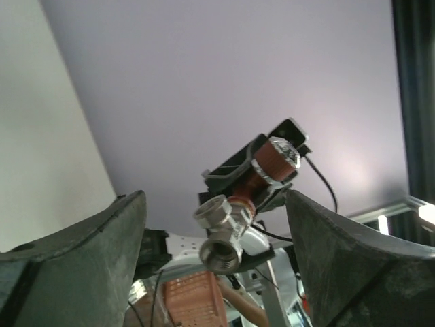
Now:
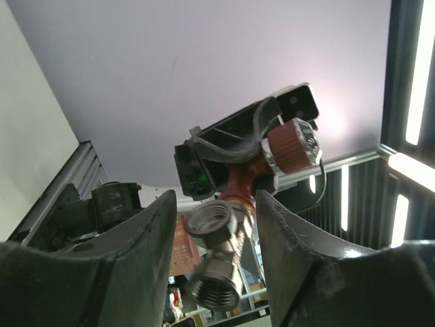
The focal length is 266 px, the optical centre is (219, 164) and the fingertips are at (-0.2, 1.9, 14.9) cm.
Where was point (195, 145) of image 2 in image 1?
[207, 183]
